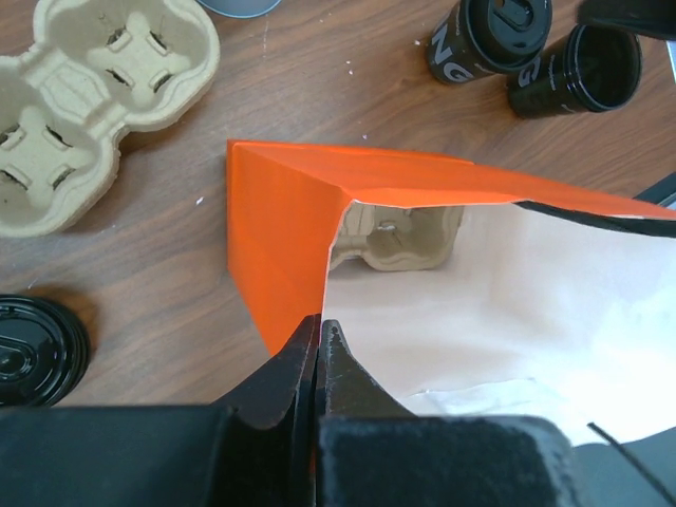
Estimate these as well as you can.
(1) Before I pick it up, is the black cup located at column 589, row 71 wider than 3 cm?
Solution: Yes
